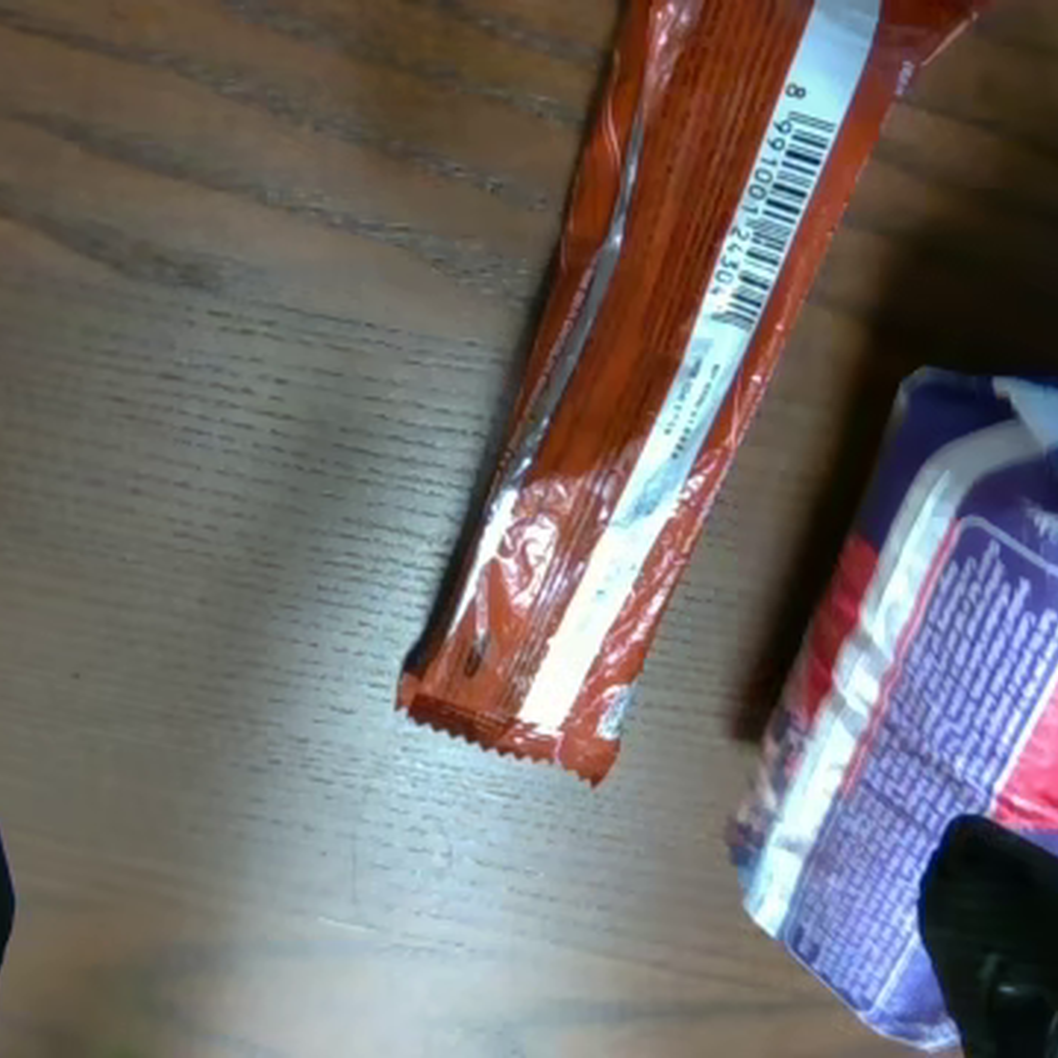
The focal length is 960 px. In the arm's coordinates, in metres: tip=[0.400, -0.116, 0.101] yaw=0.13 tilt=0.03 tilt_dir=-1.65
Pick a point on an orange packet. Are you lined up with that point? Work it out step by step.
Orange packet: pixel (759, 83)
Where the gripper would land: (462, 438)
Gap right in the picture ≈ 0.041 m
Gap up in the picture ≈ 0.067 m
Picture right, in the arm's axes = (cos(yaw), sin(yaw)) = (cos(0.13), sin(0.13)) = (0.992, 0.130)
Picture up, in the arm's axes = (-sin(yaw), cos(yaw)) = (-0.130, 0.992)
Move = gap right · picture right + gap up · picture up = 0.041 · (0.992, 0.130) + 0.067 · (-0.130, 0.992) = (0.032, 0.072) m
Goal = tip + move = (0.400, -0.116) + (0.032, 0.072) = (0.432, -0.044) m
Distance to move = √(0.032² + 0.072²) = 0.079 m
Lined up (within 0.02 m)? 0.079 ≥ 0.02, so no
